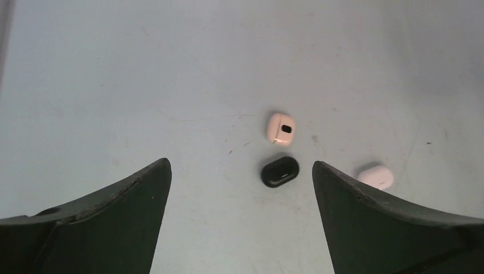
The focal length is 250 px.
Query: Looking at the image, how far left or right of the fingertips is the beige case at <281, 127>, in inches? Just the number. Use signs: + is right.
Result: 2.6
Query: would 10 inches of forward travel leave the gripper short of the beige case at <281, 127>
Return a boolean.
Result: False
